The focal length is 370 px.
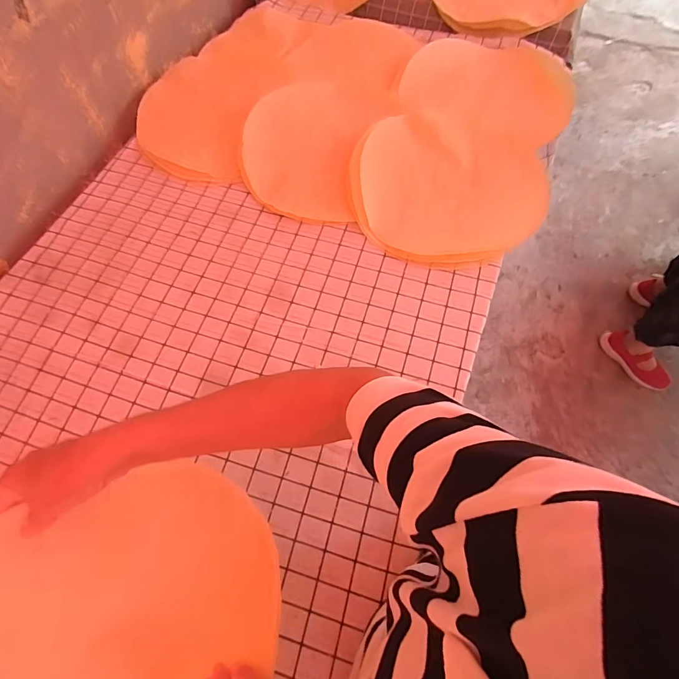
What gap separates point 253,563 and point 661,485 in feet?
4.582

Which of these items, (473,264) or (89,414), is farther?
(473,264)

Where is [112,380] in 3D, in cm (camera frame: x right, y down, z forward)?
(-35.3, 6.3, 58.1)

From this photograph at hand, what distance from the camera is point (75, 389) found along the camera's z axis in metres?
0.575

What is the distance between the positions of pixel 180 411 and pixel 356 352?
0.334 m

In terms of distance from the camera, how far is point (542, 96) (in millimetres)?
792

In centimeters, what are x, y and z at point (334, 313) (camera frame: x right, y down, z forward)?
(-0.9, -4.3, 62.9)

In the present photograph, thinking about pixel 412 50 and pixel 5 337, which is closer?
pixel 5 337

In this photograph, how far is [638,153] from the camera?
1781mm

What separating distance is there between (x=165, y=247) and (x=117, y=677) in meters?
0.595

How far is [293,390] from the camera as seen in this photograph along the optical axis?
0.320 metres

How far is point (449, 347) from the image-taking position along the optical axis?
0.601m

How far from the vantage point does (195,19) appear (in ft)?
3.004

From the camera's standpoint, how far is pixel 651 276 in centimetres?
148.0

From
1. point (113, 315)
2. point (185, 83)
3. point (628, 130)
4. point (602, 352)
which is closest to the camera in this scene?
point (113, 315)

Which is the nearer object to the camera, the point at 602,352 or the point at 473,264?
the point at 473,264

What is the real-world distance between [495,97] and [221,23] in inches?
29.38

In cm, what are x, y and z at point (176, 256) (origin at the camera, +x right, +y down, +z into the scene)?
(-29.2, -14.8, 67.0)

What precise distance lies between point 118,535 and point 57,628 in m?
0.100

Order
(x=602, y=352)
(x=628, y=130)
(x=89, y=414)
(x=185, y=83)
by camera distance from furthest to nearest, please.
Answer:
(x=628, y=130) > (x=602, y=352) > (x=185, y=83) > (x=89, y=414)

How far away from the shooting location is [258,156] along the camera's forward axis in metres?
0.728

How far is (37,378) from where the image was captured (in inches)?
22.86

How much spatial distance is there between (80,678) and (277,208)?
689 mm
